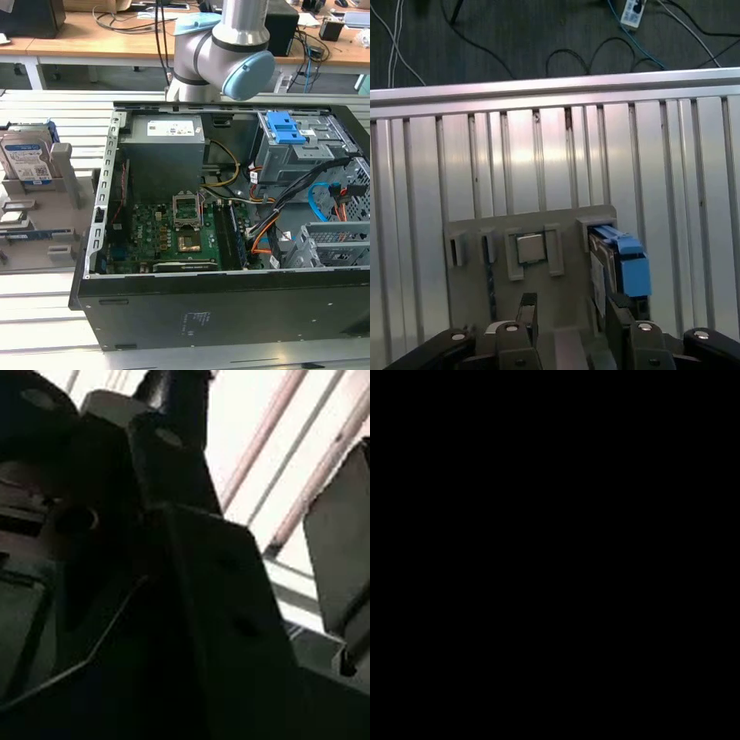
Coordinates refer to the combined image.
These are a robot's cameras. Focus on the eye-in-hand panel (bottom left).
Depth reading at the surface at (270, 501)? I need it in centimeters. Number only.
42.0

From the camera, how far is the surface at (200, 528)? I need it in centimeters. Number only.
9.2

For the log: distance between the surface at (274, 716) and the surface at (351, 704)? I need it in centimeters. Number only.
1.9

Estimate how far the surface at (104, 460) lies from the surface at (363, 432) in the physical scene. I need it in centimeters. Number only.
30.4

